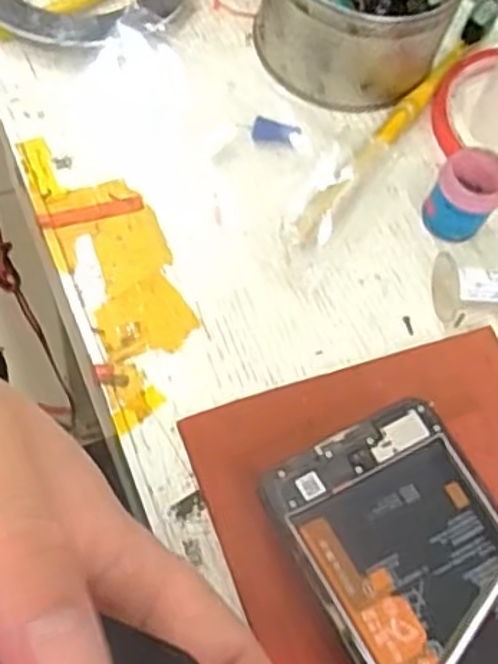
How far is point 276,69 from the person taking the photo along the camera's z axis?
16.78 inches

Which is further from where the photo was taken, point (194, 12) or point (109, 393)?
point (194, 12)

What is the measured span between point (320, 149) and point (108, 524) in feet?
0.895

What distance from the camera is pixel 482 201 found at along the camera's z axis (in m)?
0.377

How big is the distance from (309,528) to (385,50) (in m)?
0.231

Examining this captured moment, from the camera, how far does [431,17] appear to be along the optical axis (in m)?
0.386

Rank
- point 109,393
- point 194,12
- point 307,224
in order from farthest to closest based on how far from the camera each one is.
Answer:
point 194,12 > point 307,224 > point 109,393

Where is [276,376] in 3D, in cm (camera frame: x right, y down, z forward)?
(1.1, 2.0, 35.7)

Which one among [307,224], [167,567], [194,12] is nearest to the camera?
[167,567]

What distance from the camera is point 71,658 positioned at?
144mm

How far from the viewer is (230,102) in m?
0.415

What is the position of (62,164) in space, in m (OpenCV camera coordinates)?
(-0.089, -0.079, 0.391)

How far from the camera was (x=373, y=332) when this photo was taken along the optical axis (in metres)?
0.373

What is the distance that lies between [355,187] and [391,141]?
0.035 meters

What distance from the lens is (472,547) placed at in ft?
0.955

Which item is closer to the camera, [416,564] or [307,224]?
[416,564]

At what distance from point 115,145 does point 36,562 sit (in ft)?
0.933

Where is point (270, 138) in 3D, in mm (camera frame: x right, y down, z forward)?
(10, -94, 410)

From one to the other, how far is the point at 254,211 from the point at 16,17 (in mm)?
159

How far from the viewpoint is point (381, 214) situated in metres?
0.403

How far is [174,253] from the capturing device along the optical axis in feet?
1.236

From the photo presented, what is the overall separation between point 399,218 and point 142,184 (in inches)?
4.88

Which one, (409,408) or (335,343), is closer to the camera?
(409,408)
